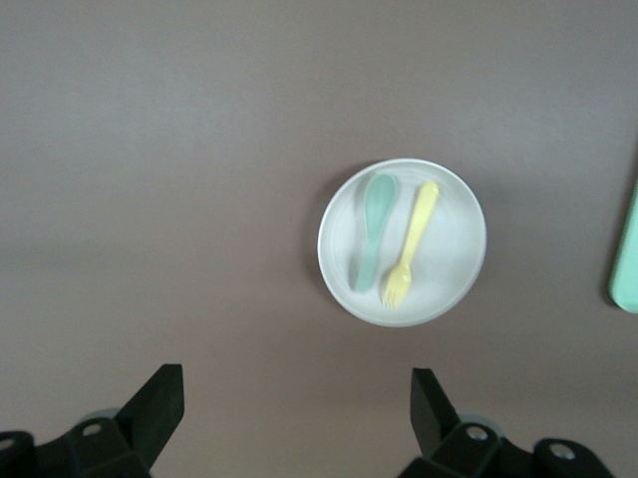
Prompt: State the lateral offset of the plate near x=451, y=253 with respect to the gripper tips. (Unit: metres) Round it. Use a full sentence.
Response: Centering the tool tip on the plate calls for a sideways translation of 0.17 m right.

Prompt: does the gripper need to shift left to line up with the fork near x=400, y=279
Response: no

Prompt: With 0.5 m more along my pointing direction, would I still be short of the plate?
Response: no

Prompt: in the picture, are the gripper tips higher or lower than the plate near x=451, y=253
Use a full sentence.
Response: In the picture, the gripper tips appear lower than the plate near x=451, y=253.

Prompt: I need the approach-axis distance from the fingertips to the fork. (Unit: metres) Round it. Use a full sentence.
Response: In the pointing direction, the distance still to close between the jaws and the fork is 0.31 m.

